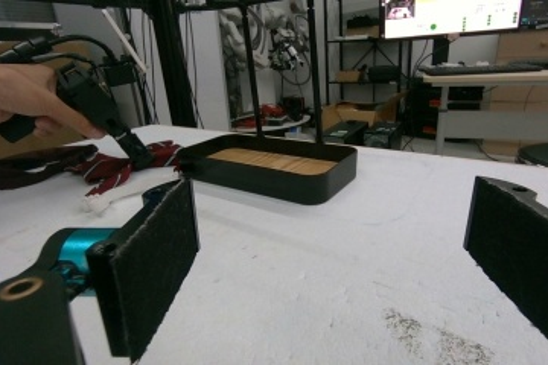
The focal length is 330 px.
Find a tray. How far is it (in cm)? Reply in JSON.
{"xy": [293, 158], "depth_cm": 40.2}
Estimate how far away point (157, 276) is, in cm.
7.8
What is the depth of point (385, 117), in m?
2.71
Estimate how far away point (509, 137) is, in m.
1.69
